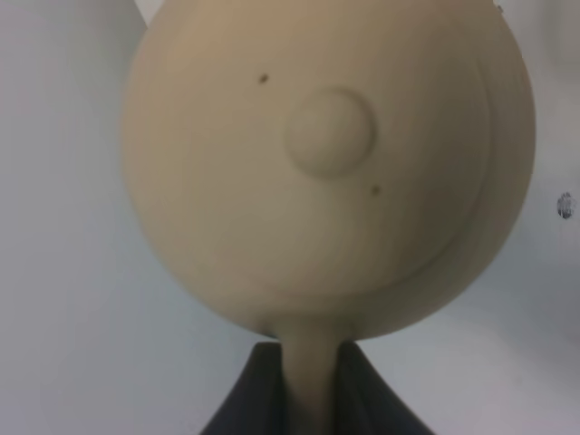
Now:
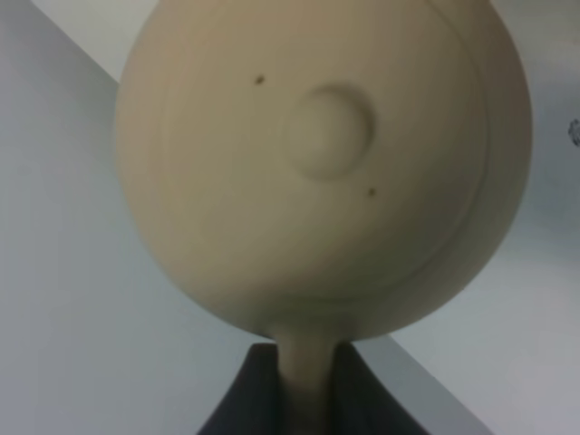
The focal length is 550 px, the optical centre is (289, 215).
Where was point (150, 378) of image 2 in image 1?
[46, 289]
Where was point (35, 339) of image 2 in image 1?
out of view
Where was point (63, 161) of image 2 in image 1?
[40, 43]
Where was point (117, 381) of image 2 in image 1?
[11, 279]
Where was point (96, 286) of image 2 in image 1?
[25, 178]
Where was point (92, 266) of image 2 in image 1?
[29, 157]
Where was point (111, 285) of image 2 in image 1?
[42, 183]
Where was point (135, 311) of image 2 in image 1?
[55, 218]
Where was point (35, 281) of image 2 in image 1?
out of view
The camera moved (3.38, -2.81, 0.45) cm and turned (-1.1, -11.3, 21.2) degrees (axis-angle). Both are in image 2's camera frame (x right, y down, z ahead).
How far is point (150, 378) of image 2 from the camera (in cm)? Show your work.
Match in image 1: (46, 289)
Lens distortion: small
Corrected for the turn = (46, 289) rotated by (1.1, 11.3, -21.2) degrees = (203, 333)
Disparity in x = 203 - 150 = 53 px
Pixels from centre = 203 - 289 = -86 px
Depth = (focal length * move right - pixels from centre * move ahead) / disparity = (550 * 3.38 - (-86) * 0.45) / 53 = (1859 - (-38.7)) / 53 = 1897.7 / 53 = 35.8 cm
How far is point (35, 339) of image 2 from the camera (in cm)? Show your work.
Match in image 1: out of view, so can't triangulate
Estimated depth: about 33.8 cm
